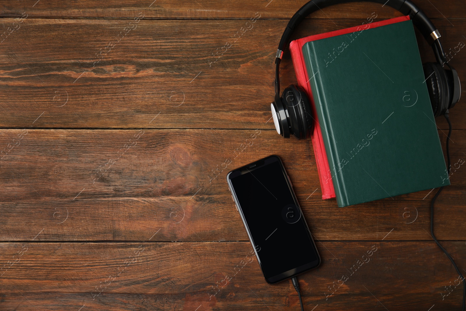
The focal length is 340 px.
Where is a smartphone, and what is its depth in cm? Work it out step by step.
Location: (273, 219)
Edge pixels: (250, 163), (295, 275)
Apparent size = √((295 − 250)² + (275 − 163)²) = 121 px
Actual size ≈ 16.2 cm
Distance from the camera = focal length × actual size ÷ apparent size = 340 × 16.2 ÷ 121 = 45.5 cm
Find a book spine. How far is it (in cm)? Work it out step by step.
Location: (325, 123)
Edge pixels: (308, 42), (343, 206)
Apparent size = √((343 − 308)² + (206 − 42)²) = 168 px
Actual size ≈ 19.9 cm
Distance from the camera = focal length × actual size ÷ apparent size = 340 × 19.9 ÷ 168 = 40.3 cm
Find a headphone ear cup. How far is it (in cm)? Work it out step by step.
Location: (437, 87)
Edge pixels: (432, 62), (442, 114)
Apparent size = √((442 − 432)² + (114 − 62)²) = 53 px
Actual size ≈ 6.4 cm
Distance from the camera = focal length × actual size ÷ apparent size = 340 × 6.4 ÷ 53 = 41.1 cm
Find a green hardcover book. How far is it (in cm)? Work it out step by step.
Location: (375, 114)
Edge pixels: (354, 32), (396, 195)
Apparent size = √((396 − 354)² + (195 − 32)²) = 168 px
Actual size ≈ 19.7 cm
Distance from the camera = focal length × actual size ÷ apparent size = 340 × 19.7 ÷ 168 = 39.9 cm
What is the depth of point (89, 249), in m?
0.469
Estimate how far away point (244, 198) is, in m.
0.462
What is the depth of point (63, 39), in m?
0.477
